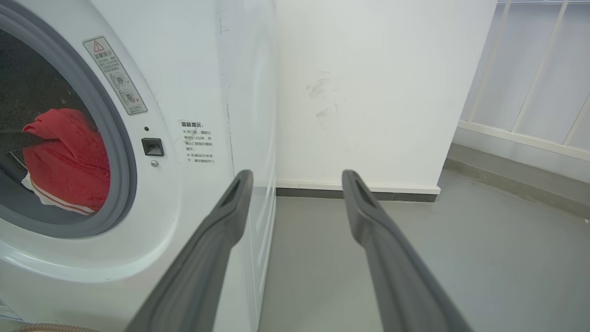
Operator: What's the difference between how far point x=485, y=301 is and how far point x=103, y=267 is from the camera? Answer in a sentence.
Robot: Depth difference is 8.2 inches.
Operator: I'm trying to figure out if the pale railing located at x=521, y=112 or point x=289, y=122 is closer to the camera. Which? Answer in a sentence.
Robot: Pretty sure it's point x=289, y=122.
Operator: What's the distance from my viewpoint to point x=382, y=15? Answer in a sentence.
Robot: I'd say 28.5 inches.
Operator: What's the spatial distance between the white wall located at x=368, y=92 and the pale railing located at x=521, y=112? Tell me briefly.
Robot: Best guess: 39.4 inches.
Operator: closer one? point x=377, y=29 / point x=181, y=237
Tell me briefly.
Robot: Going with point x=181, y=237.
